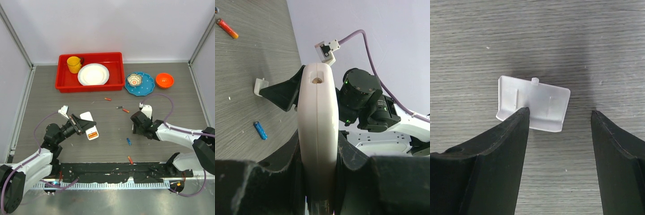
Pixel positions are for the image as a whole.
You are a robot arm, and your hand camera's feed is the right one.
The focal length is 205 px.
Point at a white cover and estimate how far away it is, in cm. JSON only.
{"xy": [532, 103], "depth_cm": 14.4}
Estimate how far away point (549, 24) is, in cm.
13.8
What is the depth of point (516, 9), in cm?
13.7
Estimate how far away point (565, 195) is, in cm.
16.8
